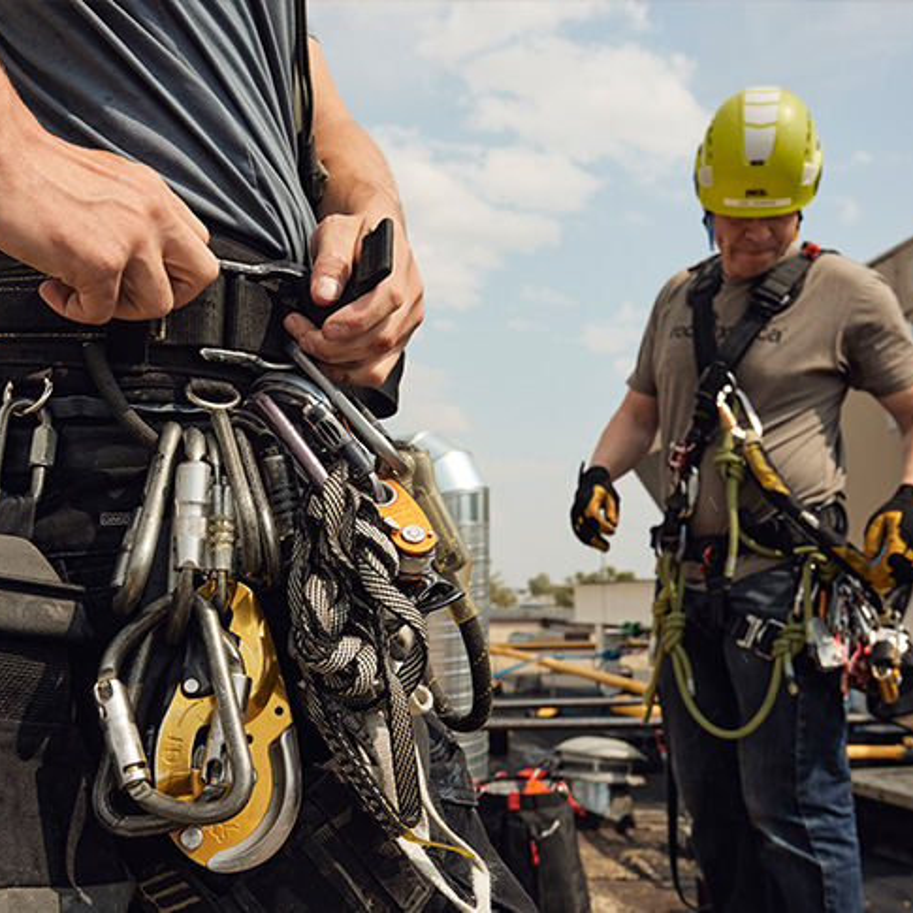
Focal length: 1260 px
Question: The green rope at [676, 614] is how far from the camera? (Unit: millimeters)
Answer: approx. 1717 mm

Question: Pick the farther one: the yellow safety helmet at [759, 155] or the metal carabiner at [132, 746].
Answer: the yellow safety helmet

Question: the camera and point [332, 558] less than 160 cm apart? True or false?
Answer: true

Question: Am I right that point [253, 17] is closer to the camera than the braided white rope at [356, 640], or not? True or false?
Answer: false

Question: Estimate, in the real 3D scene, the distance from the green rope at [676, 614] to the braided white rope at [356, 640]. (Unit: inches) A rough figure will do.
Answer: approx. 44 in

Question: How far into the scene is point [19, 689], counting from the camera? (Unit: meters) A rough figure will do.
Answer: approx. 0.69 m

